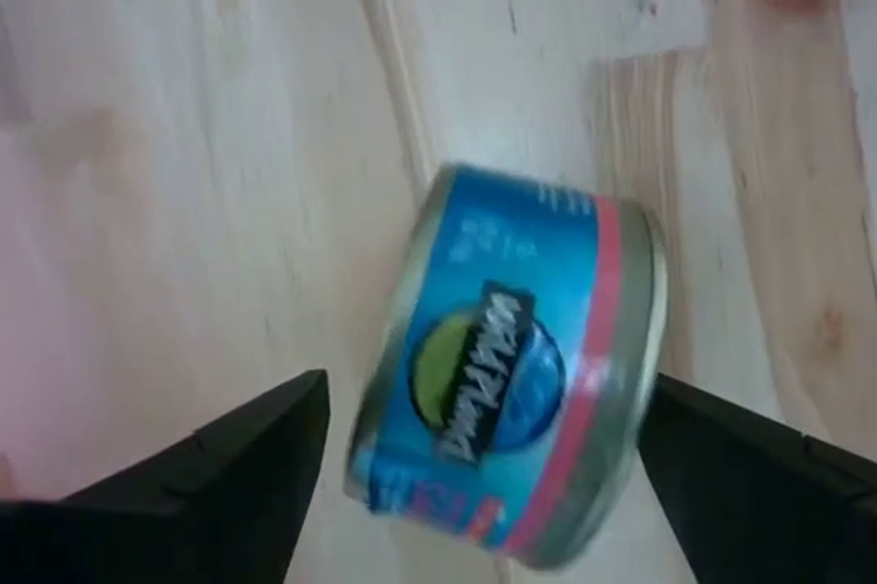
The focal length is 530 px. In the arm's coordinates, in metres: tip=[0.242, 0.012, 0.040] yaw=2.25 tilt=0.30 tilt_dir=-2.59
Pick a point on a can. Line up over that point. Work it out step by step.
Can: at (507, 396)
Going straight down, the gripper lands at: (483, 388)
Offset right in the picture ≈ 0.001 m
Offset up in the picture ≈ 0.004 m
Picture right, in the arm's axes = (cos(yaw), sin(yaw)) = (cos(2.25), sin(2.25)) = (-0.628, 0.778)
Picture up, in the arm's axes = (-sin(yaw), cos(yaw)) = (-0.778, -0.628)
Move = offset right × picture right + offset up × picture up = 0.001 × (-0.628, 0.778) + 0.004 × (-0.778, -0.628) = (-0.004, -0.002) m
New position = tip + move = (0.242, 0.012) + (-0.004, -0.002) = (0.238, 0.010) m
Distance to move = √((-0.004)² + (-0.002)²) = 0.004 m
Already lined up (within 0.02 m)? 0.004 < 0.02, so yes
